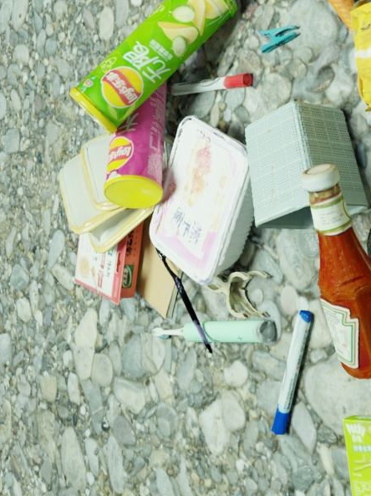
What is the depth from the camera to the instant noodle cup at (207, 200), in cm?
91.0
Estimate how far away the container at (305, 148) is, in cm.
78.4
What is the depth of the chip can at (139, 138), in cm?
96.5
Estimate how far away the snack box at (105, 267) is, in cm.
107.1
